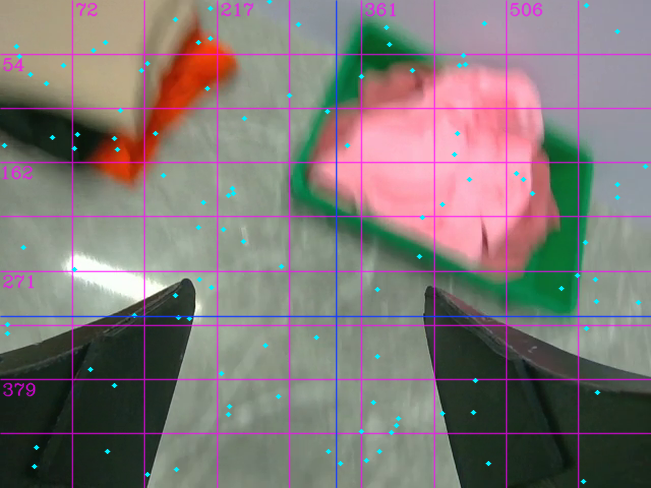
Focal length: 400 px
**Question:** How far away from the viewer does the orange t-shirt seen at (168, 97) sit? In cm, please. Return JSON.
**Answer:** {"result_cm": 41.2}

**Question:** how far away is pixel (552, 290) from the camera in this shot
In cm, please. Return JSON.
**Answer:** {"result_cm": 50.1}

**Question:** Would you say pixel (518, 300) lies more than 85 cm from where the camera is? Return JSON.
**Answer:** {"result": false}

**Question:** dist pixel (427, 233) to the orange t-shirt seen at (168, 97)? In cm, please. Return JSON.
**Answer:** {"result_cm": 31.7}

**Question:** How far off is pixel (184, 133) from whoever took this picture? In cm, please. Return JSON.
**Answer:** {"result_cm": 43.1}

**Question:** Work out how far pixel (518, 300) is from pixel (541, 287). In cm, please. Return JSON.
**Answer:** {"result_cm": 9.8}

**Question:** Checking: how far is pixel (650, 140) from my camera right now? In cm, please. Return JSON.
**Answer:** {"result_cm": 49.3}

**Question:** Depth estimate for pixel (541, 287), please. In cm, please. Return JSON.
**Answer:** {"result_cm": 52.0}

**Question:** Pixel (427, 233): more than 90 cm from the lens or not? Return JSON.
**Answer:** {"result": false}

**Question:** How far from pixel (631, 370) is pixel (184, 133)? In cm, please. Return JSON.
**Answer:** {"result_cm": 67.4}

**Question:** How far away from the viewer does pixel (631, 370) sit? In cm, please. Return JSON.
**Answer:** {"result_cm": 56.1}

